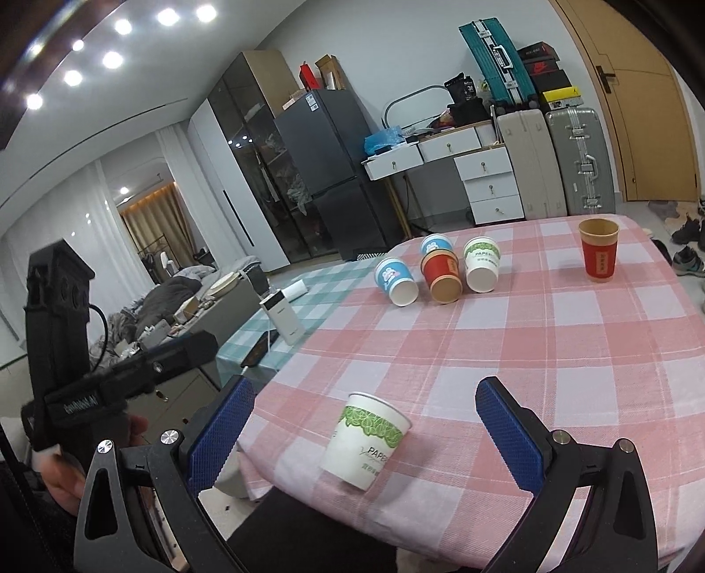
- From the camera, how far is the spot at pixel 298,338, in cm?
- 77.0 cm.
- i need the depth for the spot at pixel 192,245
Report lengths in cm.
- 409.0 cm.
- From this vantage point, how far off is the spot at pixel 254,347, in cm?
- 80.9 cm.
